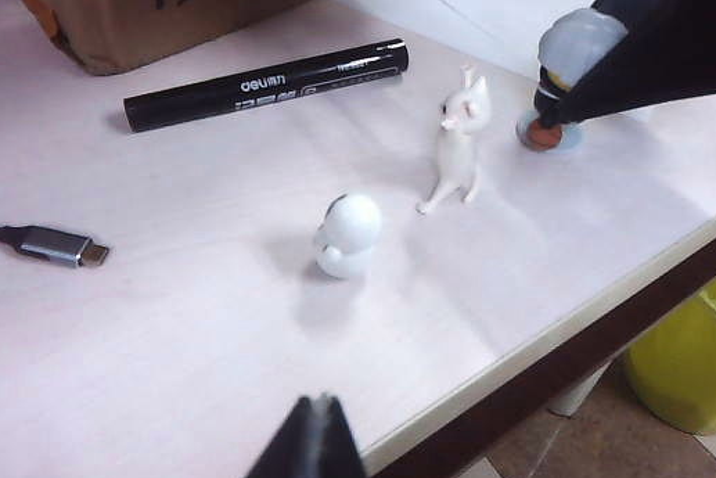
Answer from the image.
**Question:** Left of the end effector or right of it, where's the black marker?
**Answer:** left

